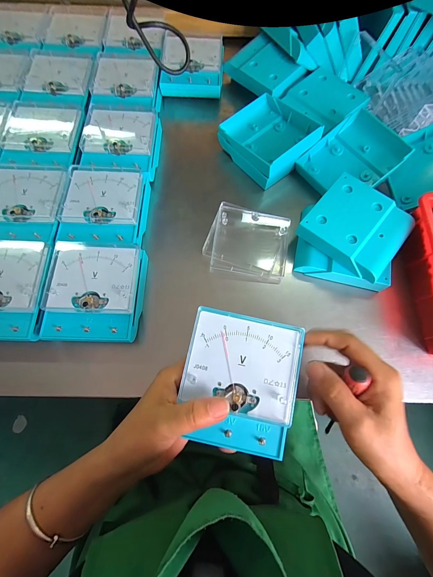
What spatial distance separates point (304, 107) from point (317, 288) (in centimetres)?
28.8

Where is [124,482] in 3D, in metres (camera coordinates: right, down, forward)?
(-0.080, 0.168, 0.222)

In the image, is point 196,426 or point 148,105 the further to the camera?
point 148,105

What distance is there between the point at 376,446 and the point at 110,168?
1.381ft

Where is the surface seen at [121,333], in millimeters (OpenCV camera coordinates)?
(-106, 51, 285)

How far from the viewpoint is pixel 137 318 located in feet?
1.00

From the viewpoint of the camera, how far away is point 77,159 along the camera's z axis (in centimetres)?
36.1

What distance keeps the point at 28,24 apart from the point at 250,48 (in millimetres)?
376

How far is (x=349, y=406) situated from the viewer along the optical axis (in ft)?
0.66

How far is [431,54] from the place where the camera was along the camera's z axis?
40.3 centimetres

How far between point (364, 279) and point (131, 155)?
352mm

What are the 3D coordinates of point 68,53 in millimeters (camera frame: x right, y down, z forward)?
(-242, -385, 421)

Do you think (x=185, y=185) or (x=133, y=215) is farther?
(x=185, y=185)

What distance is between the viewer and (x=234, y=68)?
1.386ft

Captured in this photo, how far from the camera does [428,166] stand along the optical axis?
355 millimetres

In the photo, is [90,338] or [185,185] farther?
[185,185]

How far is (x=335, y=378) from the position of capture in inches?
8.44

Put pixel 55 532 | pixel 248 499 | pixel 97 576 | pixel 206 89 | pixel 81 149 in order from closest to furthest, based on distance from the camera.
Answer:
pixel 97 576, pixel 55 532, pixel 248 499, pixel 81 149, pixel 206 89

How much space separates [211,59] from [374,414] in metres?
0.54

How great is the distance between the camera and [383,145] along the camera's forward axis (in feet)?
1.18

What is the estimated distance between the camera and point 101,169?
0.35m

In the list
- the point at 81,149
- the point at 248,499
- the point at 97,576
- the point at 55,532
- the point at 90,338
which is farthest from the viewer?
the point at 81,149

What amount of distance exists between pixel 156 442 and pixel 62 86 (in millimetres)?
511
